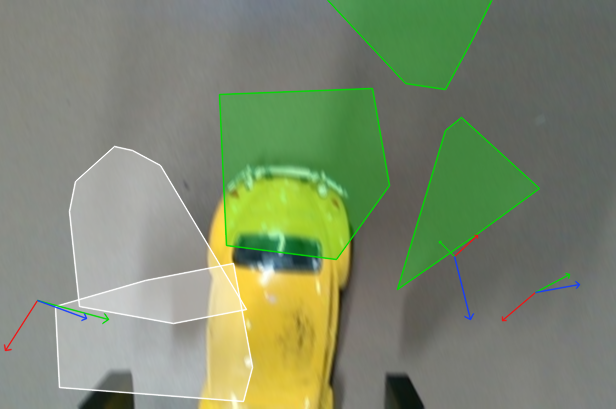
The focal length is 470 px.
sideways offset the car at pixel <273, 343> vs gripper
Right 0.2 inches.

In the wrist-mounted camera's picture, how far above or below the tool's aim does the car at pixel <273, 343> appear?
Up 1.0 inches.

